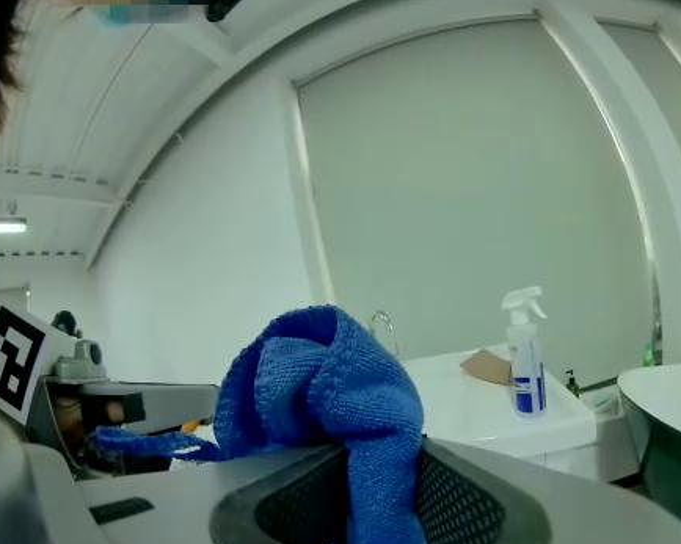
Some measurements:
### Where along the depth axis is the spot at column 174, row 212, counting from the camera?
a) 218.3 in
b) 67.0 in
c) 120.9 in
b

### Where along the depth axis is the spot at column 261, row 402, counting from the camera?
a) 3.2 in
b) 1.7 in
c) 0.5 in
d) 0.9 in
a

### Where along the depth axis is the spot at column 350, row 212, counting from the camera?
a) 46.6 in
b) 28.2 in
a

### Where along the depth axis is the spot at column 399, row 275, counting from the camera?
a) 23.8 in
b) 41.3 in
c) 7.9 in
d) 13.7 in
b

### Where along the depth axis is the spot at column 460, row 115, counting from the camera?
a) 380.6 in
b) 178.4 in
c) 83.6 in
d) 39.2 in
d

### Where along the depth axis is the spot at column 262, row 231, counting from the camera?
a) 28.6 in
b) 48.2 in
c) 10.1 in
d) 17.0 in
b

